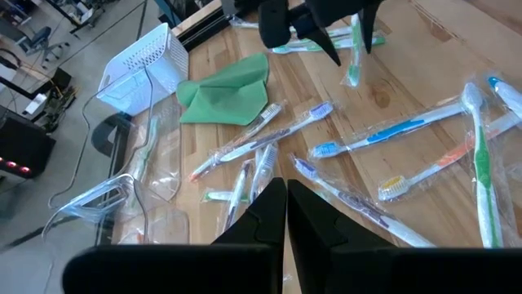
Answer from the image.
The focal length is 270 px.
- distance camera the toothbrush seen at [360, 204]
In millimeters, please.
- Roughly 272 mm from the viewpoint.
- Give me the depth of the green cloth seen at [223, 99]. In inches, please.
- It's 18 in away.
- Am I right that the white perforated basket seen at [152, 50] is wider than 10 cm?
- yep
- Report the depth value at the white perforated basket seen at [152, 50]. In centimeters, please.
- Close to 63 cm.
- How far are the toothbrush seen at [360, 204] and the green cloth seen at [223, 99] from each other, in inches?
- Best guess: 11 in.
